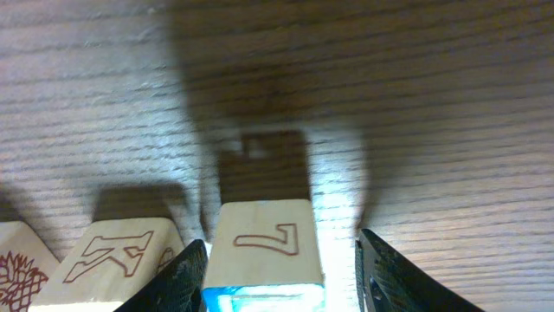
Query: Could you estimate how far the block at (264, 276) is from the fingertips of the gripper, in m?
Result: 0.027 m
